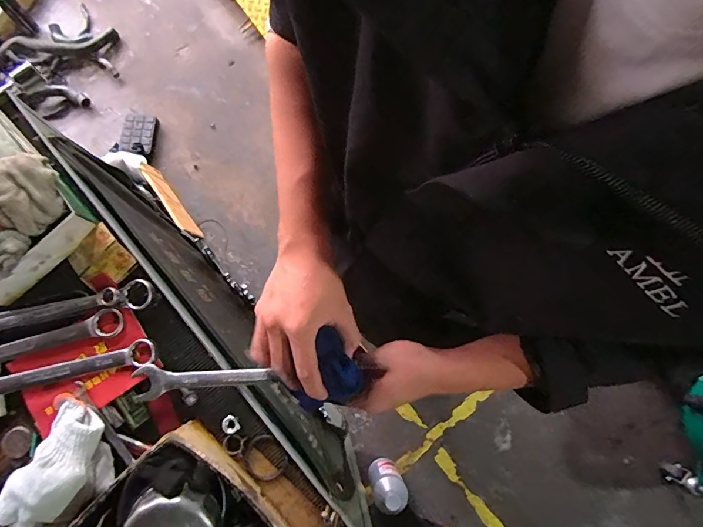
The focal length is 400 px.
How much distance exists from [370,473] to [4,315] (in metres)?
1.15

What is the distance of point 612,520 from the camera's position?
4.641ft

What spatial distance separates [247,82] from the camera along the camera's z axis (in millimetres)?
1617

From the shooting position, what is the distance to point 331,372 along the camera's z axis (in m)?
0.38

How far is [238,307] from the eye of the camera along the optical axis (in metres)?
0.58

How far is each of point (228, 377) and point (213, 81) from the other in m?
1.53

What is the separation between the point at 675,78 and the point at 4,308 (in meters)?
0.60

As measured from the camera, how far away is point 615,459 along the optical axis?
1.39m

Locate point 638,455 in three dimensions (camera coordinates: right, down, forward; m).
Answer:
(0.935, 0.630, 1.373)

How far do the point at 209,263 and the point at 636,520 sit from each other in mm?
1680

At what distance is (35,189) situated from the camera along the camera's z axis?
1.323 feet

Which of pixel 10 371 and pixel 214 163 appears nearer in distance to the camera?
pixel 10 371

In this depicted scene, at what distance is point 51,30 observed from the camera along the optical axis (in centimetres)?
157.8

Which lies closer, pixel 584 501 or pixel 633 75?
pixel 633 75

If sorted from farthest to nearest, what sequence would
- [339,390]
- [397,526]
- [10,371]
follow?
[397,526] → [10,371] → [339,390]

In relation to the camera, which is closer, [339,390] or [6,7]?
[339,390]

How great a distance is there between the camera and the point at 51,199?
41.7 centimetres

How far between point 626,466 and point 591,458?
105mm

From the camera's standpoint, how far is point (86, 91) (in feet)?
5.06

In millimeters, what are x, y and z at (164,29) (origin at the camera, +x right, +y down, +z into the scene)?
(-804, -1000, 1672)

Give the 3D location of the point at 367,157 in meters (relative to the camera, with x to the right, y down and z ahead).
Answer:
(0.011, -0.076, 0.289)

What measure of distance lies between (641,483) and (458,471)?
0.59 meters

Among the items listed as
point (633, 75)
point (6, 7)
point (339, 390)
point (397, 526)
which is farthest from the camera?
point (6, 7)
